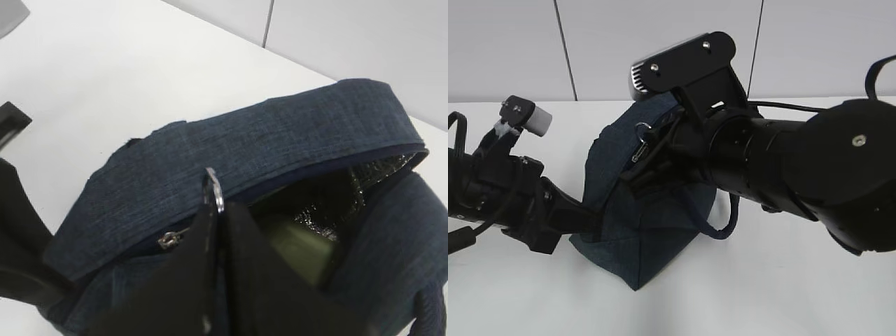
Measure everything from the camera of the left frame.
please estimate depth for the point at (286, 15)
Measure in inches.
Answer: 20.9in
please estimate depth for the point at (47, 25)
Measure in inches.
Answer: 23.9in
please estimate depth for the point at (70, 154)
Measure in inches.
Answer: 16.4in
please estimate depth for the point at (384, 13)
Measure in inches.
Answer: 17.5in
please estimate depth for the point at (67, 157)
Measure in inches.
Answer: 16.3in
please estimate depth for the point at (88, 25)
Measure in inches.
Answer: 24.1in
